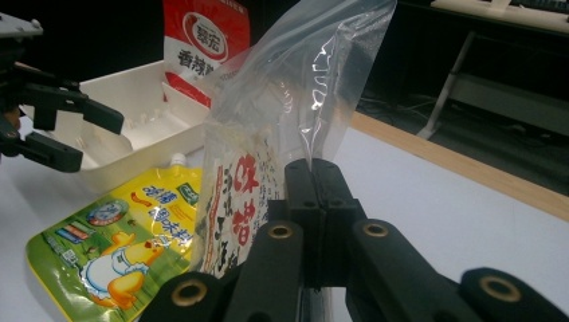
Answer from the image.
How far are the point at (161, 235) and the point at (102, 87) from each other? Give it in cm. Approx. 25.6 centimeters
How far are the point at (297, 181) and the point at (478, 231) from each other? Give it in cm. Approx. 36.6 centimeters
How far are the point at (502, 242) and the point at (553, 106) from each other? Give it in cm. Approx. 154.3 centimeters
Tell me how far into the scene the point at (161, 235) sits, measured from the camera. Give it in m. Approx. 0.306 meters
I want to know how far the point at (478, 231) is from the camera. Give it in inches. Approx. 14.2 inches
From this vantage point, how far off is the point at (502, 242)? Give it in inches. Approx. 13.8 inches
